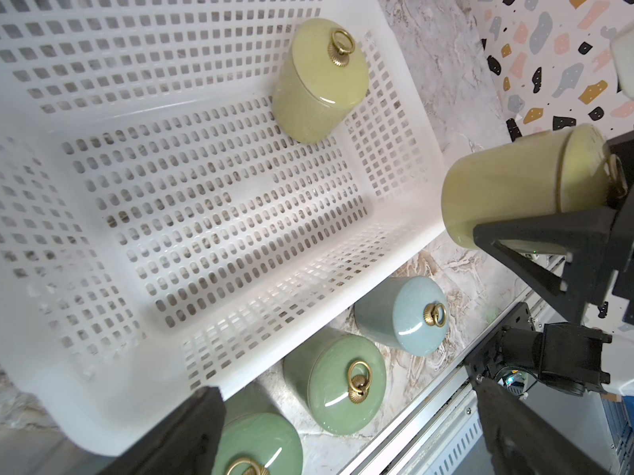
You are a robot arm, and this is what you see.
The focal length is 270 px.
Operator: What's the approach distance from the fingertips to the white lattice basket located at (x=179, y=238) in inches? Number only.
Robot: 7
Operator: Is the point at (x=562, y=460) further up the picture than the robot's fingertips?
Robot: no
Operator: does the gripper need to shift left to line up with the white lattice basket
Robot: yes
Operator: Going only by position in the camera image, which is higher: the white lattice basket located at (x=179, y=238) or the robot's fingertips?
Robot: the white lattice basket located at (x=179, y=238)
